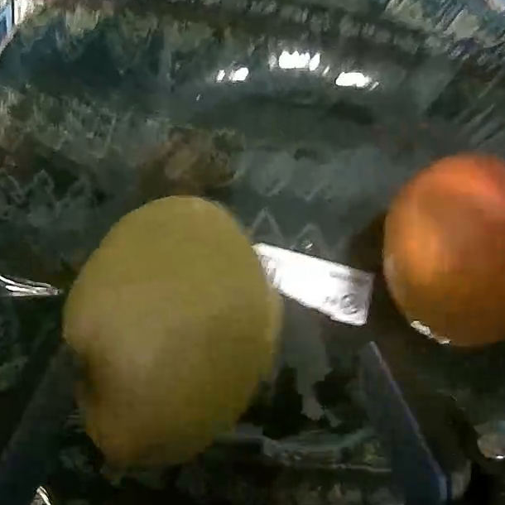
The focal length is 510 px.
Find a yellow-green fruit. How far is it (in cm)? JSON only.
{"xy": [170, 315], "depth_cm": 12.0}
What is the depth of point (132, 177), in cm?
19.1
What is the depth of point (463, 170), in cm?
14.5
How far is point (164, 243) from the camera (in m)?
0.135
